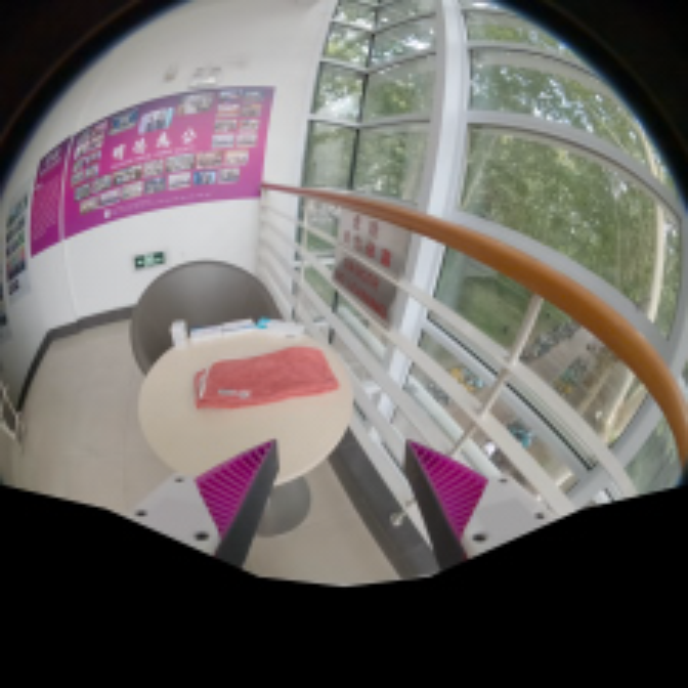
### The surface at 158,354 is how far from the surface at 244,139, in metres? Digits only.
1.97

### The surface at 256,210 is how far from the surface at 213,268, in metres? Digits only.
1.21

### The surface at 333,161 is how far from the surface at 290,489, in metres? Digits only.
2.88

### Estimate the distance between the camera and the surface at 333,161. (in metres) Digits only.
2.35

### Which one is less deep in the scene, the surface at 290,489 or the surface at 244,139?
surface at 290,489

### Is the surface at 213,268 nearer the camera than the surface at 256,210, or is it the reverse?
surface at 213,268

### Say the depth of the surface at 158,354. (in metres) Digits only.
1.06

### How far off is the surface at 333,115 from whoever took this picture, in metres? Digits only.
1.96

